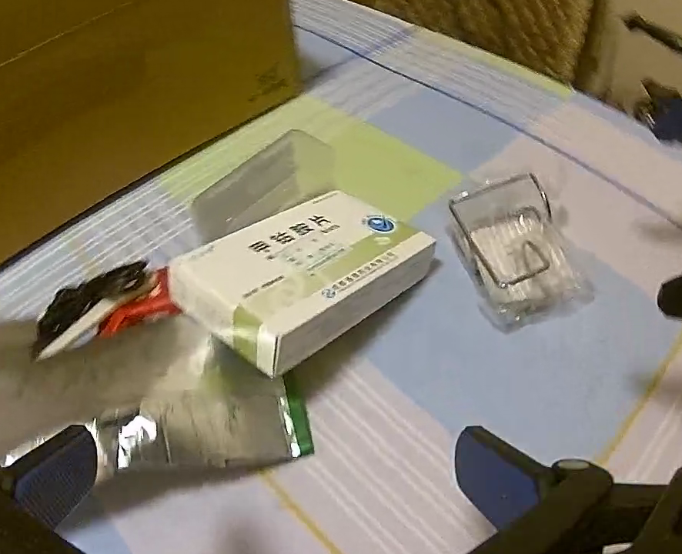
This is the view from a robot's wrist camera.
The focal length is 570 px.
[request] Which object lies further away from the lens, the spot at (419, 176) or the spot at (215, 290)? Reply in plain English.
[reply] Checking the spot at (419, 176) against the spot at (215, 290), the farther from the camera turns out to be the spot at (419, 176).
[request] Is the spot at (396, 104) more in the foreground than the spot at (232, 394)?
[reply] Nope
[request] depth of the spot at (518, 232)
Measure in inches. Reply in plain English.
[reply] The spot at (518, 232) appears at a camera distance of 12.6 inches.
